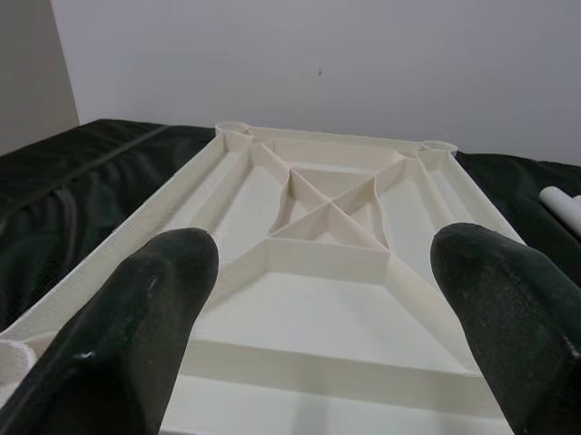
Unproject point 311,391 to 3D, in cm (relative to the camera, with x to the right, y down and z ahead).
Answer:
(0.9, 9.3, 19.6)

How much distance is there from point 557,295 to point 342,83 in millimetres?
648

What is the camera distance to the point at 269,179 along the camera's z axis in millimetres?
471

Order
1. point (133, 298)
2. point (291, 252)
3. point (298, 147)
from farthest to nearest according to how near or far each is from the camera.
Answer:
point (298, 147) > point (291, 252) > point (133, 298)

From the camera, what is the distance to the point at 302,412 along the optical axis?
184 millimetres

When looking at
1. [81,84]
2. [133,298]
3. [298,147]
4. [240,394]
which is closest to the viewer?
[133,298]

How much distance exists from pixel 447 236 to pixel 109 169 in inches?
19.75

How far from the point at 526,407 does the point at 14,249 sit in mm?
383

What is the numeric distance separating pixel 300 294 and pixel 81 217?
0.247m

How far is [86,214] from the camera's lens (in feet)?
1.251

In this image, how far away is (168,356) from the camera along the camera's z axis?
7.4 cm

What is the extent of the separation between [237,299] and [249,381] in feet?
0.279

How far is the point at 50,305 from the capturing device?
0.227m

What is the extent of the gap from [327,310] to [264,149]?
0.293 meters

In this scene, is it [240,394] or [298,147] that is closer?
[240,394]

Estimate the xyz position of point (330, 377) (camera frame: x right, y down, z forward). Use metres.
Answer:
(0.020, 0.088, 0.201)

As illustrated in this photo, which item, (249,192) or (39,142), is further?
(39,142)

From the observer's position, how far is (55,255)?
31.4 cm

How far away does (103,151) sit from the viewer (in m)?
0.556

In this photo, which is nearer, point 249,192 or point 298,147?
point 249,192

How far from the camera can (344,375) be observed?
0.201m

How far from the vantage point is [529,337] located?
6.5cm

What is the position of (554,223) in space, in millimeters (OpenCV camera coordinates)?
(304, 6, 428)
